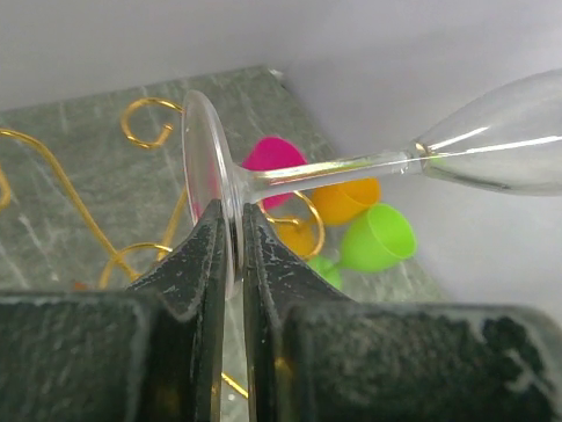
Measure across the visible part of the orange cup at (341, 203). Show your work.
Physical size ≈ 9.2 cm
Edges: (316, 209), (379, 196)
Size in pixels = √((379 − 316)² + (209 − 196)²) = 64 px
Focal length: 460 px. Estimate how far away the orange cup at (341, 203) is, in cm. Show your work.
Distance = focal length × physical size / size in pixels = 460 × 9.2 / 64 = 66.1 cm
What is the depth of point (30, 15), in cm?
51.9
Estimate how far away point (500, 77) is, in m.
0.734
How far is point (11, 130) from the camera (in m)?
0.614
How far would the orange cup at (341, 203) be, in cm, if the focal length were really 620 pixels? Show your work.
Distance = focal length × physical size / size in pixels = 620 × 9.2 / 64 = 89.1 cm
